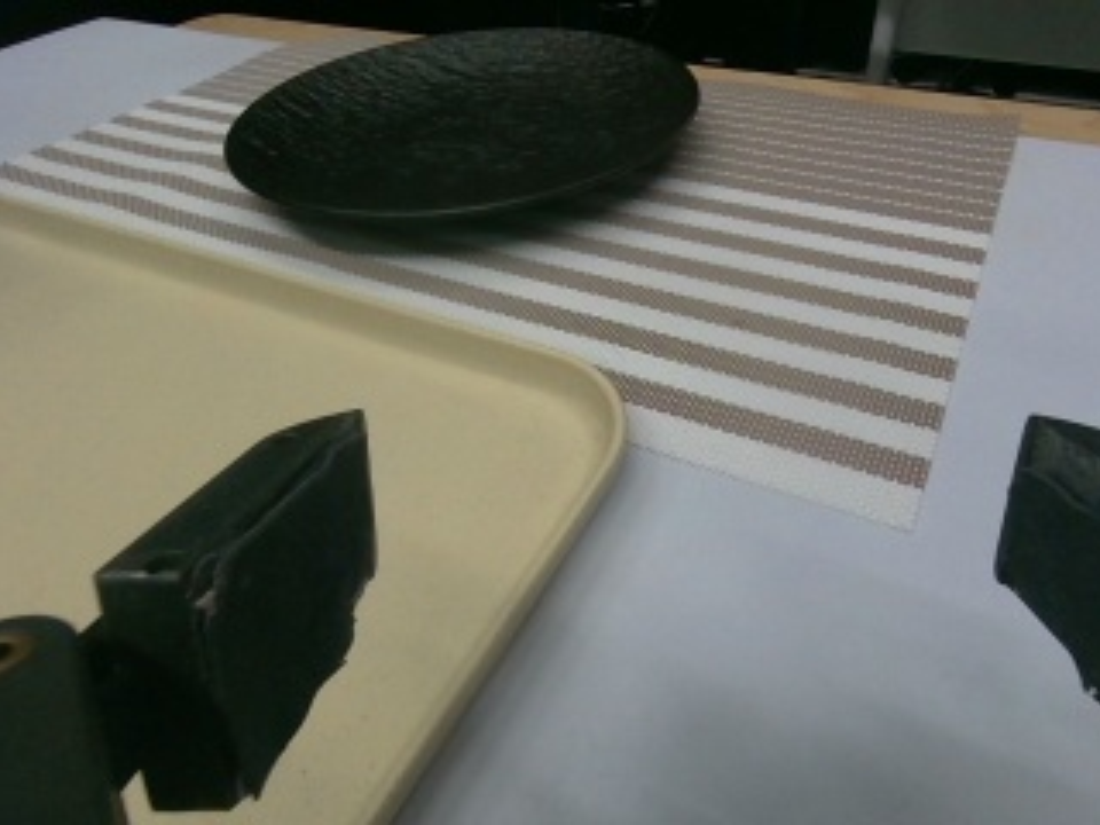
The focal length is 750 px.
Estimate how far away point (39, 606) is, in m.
0.174
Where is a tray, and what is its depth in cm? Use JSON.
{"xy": [104, 352], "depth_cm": 24.5}
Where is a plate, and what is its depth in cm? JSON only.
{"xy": [458, 125], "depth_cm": 35.2}
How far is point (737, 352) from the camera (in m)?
0.232
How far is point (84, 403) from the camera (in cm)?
22.7
